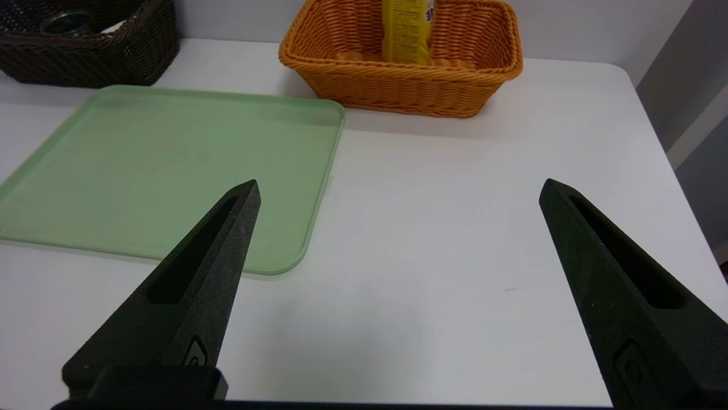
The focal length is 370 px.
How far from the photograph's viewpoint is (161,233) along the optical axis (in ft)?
1.300

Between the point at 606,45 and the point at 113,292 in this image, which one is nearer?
the point at 113,292

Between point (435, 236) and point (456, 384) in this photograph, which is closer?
point (456, 384)

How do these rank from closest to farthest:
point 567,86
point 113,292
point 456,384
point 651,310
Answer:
point 651,310
point 456,384
point 113,292
point 567,86

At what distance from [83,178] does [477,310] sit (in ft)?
1.579

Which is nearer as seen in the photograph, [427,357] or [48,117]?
[427,357]

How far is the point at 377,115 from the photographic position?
0.507 m

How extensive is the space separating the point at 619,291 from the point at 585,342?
0.946ft

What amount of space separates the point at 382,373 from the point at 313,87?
1.196 ft

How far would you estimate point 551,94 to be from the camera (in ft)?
1.725

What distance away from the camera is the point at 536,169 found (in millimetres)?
439

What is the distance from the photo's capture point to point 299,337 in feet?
1.067

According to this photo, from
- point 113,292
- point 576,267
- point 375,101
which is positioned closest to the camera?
point 576,267

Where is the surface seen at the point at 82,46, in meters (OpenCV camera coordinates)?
(-0.364, -0.206, 0.467)

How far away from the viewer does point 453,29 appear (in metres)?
0.547

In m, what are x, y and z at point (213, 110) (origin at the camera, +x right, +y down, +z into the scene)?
(-0.217, -0.137, 0.520)

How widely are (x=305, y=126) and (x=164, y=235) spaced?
21.8cm

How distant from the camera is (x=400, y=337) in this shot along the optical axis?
1.058ft

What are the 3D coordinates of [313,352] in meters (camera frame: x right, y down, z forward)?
(-0.046, 0.125, 0.317)

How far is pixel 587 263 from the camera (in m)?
0.092

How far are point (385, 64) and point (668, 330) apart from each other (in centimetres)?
40.7

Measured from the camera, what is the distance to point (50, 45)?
18.44 inches

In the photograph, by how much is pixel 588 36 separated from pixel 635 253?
1.965ft
